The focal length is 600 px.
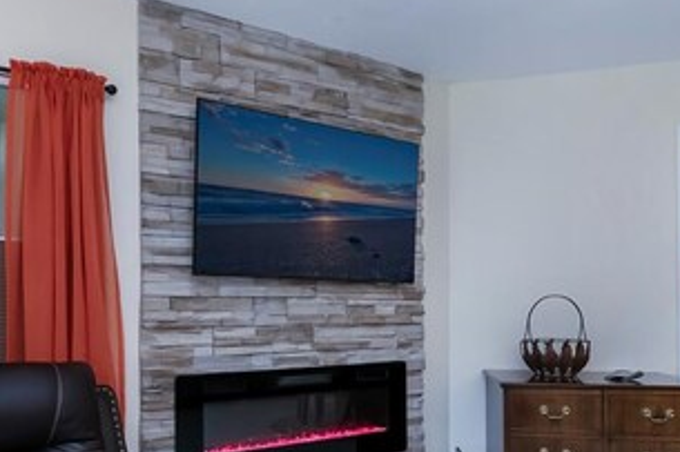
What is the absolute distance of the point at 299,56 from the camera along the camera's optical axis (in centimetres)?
292

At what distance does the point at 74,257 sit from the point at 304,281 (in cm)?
110

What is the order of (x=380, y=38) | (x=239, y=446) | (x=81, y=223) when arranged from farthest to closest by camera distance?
(x=380, y=38) > (x=239, y=446) > (x=81, y=223)

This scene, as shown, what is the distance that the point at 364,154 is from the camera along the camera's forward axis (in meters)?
3.05

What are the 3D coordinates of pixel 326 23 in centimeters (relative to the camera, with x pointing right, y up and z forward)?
(-9, 87, 279)

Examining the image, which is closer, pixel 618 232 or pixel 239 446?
pixel 239 446

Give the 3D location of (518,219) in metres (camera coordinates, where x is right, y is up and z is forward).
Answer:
(0.92, 0.01, 3.46)

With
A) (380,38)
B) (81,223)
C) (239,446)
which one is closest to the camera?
(81,223)

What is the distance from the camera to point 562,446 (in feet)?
8.88

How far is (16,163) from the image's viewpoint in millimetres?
2012

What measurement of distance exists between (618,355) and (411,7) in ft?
6.60

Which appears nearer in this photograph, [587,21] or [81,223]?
[81,223]

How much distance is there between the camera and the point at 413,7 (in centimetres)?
271

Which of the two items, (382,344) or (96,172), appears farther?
(382,344)

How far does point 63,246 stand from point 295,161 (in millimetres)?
1135

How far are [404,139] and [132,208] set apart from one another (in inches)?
61.0

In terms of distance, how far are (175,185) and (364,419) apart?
1488mm

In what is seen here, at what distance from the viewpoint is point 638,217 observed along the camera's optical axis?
11.1 ft

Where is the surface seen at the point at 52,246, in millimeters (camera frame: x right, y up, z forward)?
(-1016, -69, 1991)

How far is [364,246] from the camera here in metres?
3.00

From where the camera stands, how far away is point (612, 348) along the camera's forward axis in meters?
3.29

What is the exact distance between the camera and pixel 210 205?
247 centimetres

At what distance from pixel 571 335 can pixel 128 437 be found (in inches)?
91.6
